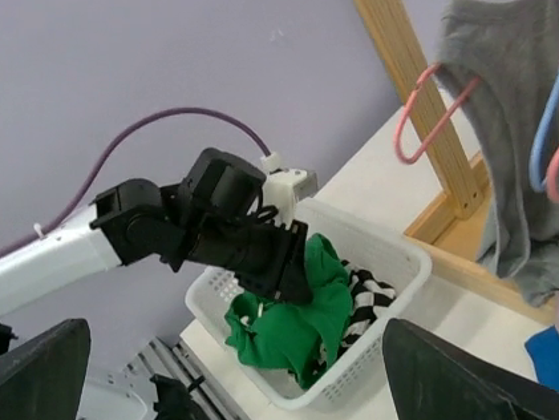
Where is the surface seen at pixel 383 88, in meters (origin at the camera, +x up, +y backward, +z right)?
(0.251, -1.127, 0.213)

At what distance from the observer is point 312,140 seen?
1.06 m

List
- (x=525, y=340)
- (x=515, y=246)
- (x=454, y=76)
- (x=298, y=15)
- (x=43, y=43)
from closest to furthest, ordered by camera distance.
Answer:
(x=454, y=76), (x=515, y=246), (x=525, y=340), (x=43, y=43), (x=298, y=15)

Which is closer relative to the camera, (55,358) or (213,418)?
(55,358)

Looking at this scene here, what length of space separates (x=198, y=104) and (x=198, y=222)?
0.44 m

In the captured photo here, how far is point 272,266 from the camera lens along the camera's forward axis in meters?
0.59

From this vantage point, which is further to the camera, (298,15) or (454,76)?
(298,15)

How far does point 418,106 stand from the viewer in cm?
68.0

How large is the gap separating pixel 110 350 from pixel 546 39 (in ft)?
2.74

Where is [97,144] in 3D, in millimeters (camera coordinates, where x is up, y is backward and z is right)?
(106, -836, -296)

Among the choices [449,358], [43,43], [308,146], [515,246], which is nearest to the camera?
[449,358]

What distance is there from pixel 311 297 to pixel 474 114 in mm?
303

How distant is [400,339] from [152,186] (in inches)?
17.30

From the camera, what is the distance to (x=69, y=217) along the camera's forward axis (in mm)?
520

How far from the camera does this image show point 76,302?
2.902 feet

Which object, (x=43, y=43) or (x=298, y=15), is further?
(x=298, y=15)

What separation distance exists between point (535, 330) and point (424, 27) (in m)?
0.60

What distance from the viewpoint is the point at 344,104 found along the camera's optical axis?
108.5cm

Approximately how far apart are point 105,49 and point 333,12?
438mm

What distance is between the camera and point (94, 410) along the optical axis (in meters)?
0.60

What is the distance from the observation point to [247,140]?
0.98 meters

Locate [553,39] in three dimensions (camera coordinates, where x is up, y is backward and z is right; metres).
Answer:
(0.137, -0.449, 0.221)

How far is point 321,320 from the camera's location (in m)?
0.65
